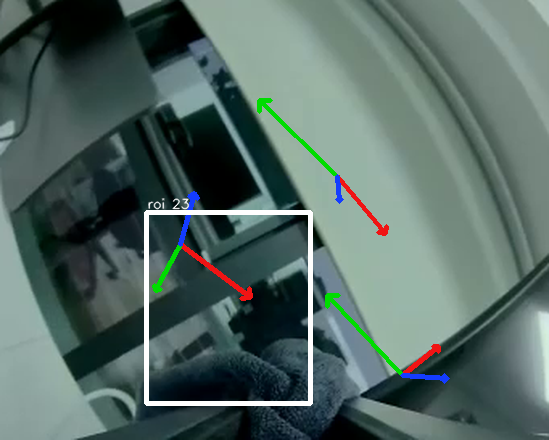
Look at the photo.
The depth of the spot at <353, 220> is 22 in.
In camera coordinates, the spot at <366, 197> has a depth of 22 in.
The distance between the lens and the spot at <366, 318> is 20 in.
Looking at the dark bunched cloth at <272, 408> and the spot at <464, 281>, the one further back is the spot at <464, 281>.
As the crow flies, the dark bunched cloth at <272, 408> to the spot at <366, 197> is 22 in.
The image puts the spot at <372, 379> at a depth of 19 in.
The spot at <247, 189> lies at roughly 23 in from the camera.
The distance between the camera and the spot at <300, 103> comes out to 24 in.
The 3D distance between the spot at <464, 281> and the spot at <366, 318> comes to 12 in.
